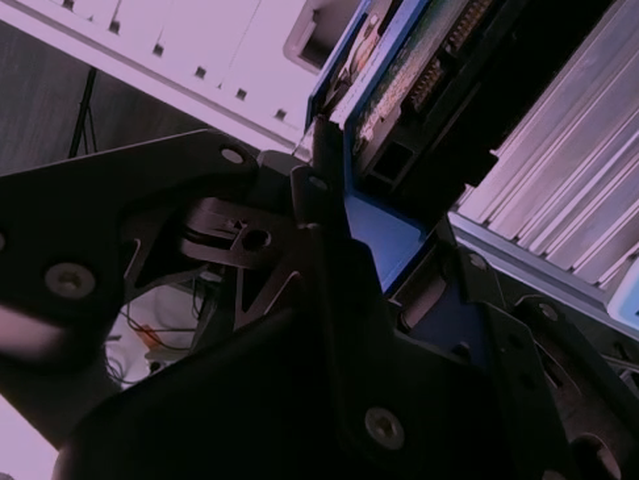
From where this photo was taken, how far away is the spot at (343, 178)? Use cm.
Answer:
12.3 cm, roughly.
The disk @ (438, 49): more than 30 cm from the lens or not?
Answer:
Nope
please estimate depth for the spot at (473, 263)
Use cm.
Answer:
Somewhere near 12.6 cm.
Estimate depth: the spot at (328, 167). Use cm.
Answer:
It's 12.4 cm away.
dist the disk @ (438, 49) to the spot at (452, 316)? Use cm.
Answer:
5.8 cm or so.
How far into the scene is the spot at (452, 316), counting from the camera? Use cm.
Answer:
11.2 cm, roughly.
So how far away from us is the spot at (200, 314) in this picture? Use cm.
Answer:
143.5 cm, roughly.
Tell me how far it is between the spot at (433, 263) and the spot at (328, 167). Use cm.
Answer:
Somewhere around 3.6 cm.
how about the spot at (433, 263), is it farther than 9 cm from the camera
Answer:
Yep
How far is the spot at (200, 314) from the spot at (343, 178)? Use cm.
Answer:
It comes to 137.1 cm.
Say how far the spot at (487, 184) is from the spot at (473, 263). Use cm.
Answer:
Roughly 40.5 cm in a straight line.
